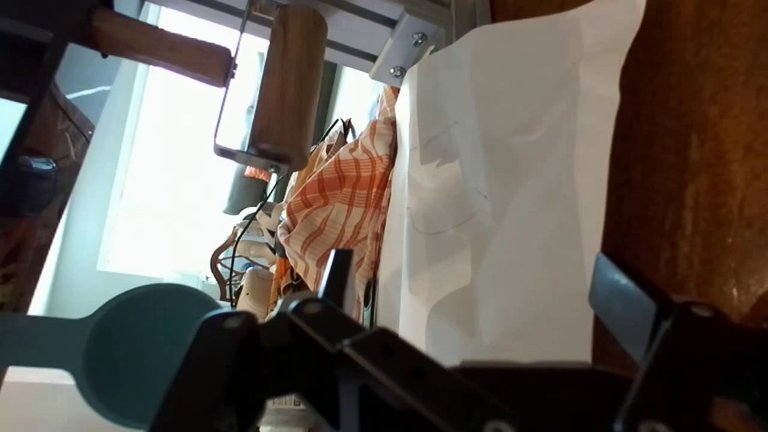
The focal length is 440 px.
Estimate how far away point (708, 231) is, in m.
0.175
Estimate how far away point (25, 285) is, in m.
0.226
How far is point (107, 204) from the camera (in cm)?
465.3
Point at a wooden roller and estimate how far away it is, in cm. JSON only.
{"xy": [289, 92], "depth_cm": 28.3}
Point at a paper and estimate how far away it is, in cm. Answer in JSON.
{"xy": [507, 102], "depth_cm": 26.6}
